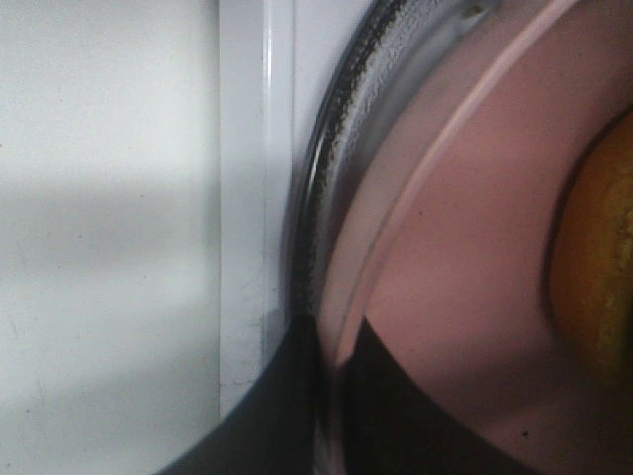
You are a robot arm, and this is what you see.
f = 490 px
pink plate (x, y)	x=465, y=247
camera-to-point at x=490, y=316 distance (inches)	5.0
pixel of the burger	x=597, y=263
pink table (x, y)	no pink table in view
